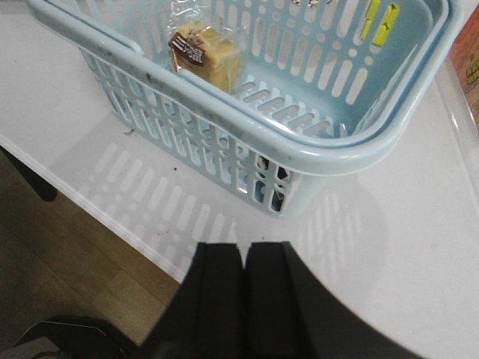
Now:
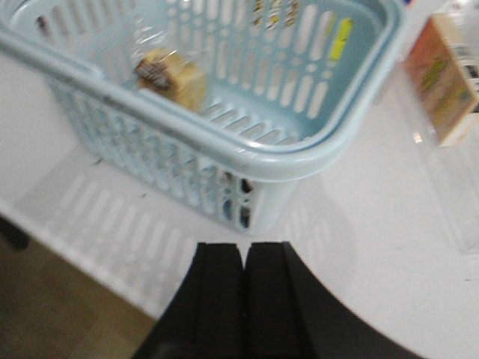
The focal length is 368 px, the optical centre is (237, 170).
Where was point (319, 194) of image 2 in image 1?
[351, 183]
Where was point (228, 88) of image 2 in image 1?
[263, 66]
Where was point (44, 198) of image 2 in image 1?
[78, 164]
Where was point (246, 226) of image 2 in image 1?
[278, 209]
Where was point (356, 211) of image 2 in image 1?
[388, 204]
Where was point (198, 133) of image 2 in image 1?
[243, 119]
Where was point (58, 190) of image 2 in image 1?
[91, 157]
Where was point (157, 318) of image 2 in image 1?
hidden
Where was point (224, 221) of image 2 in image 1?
[256, 202]
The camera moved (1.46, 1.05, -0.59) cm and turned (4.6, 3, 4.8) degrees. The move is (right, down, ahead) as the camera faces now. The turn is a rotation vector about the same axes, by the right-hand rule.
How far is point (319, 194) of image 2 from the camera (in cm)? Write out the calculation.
In image 1: (351, 183)
Lens distortion: small
Without the rotation = (351, 183) rotated by (-4.6, -3, -4.8) degrees = (333, 204)
Shift in x = 333 - 319 = 14 px
Pixels from centre = 333 - 237 = 96 px
Depth = (focal length × move right - pixels from centre × move ahead) / shift = (368 × 1.46 - 96 × (-0.59)) / 14 = (537.28 - (-56.64)) / 14 = 593.92 / 14 = 42.4 cm
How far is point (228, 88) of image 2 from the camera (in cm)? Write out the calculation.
In image 1: (263, 66)
Lens distortion: small
Without the rotation = (263, 66) rotated by (-4.6, -3, -4.8) degrees = (236, 96)
Shift in x = 236 - 228 = 8 px, too small to triangulate
Depth by eye ≈ 49.1 cm
